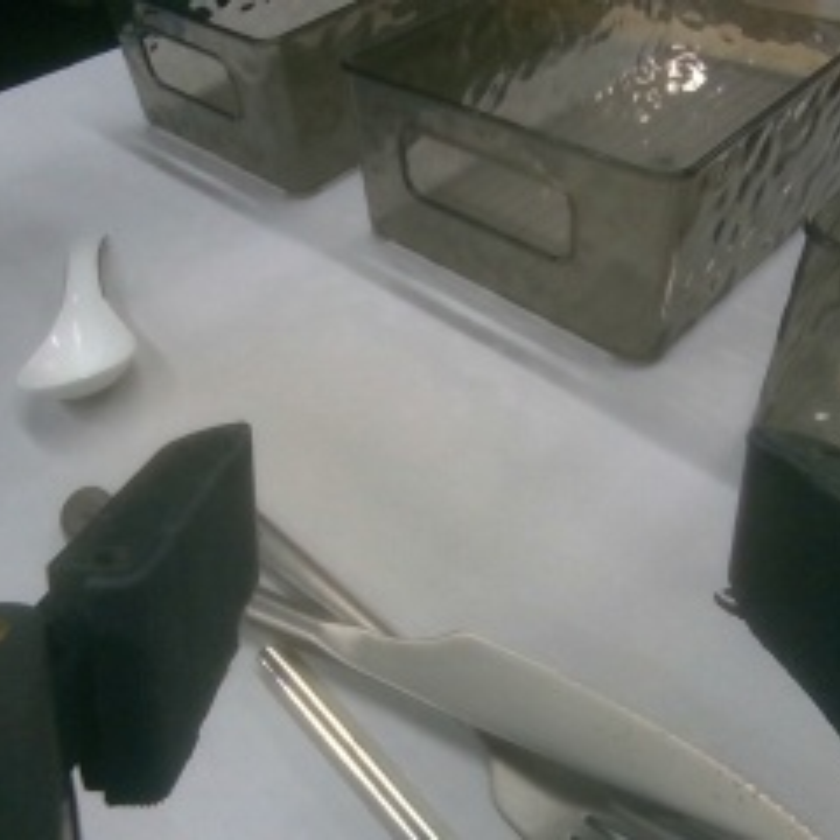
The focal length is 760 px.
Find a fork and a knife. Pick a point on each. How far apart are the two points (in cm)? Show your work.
Fork: at (554, 803), depth ≈ 17.5 cm
Knife: at (467, 673), depth ≈ 19.0 cm
Offset across the image ≈ 3.2 cm
Depth offset = 19.0 - 17.5 = 1.5 cm
Straight-line distance = √(offset across the image² + depth offset²) = √(3.2² + 1.5²) = 3.5 cm
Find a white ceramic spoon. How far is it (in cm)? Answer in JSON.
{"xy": [85, 355], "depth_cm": 28.7}
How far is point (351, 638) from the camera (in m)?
0.202
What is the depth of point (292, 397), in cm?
28.0
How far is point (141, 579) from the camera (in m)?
0.066
